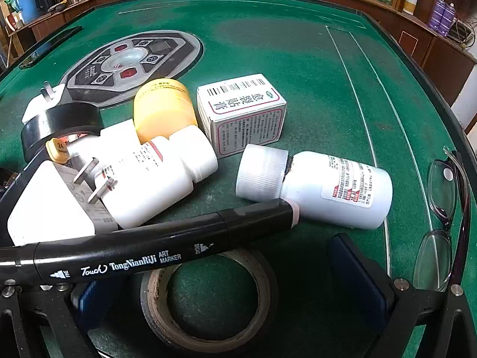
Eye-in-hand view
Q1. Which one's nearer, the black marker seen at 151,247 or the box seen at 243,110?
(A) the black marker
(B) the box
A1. (A) the black marker

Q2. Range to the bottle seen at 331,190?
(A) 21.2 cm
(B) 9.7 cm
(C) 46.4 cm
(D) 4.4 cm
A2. (B) 9.7 cm

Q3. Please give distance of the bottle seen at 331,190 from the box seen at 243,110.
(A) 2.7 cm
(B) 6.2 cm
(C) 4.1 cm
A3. (B) 6.2 cm

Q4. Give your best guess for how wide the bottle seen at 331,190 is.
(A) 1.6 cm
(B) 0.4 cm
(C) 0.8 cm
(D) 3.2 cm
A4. (D) 3.2 cm

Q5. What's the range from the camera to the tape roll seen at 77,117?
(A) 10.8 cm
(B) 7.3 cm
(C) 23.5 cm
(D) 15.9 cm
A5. (A) 10.8 cm

